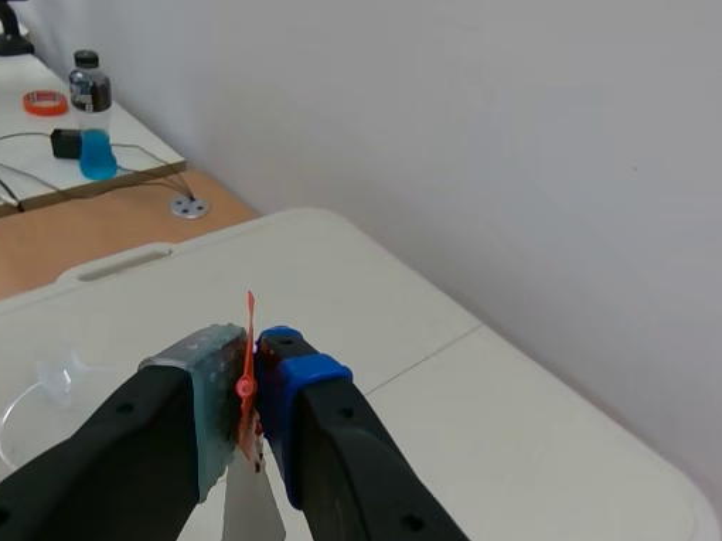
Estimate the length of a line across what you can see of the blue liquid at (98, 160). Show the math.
Physical size ≈ 8.7 cm
Opposite edges: (98, 131), (98, 179)
Size in the image = 179 − 131 = 48 px
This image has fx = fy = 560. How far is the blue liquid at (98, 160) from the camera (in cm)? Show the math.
Distance from the camera = focal length × physical size / size in the image = 560 × 8.7 / 48 = 101.5 cm
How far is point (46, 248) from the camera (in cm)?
90.4
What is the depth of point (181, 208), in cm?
103.5
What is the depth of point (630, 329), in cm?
61.2
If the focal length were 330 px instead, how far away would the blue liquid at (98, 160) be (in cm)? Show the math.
Distance from the camera = focal length × physical size / size in the image = 330 × 8.7 / 48 = 59.8 cm
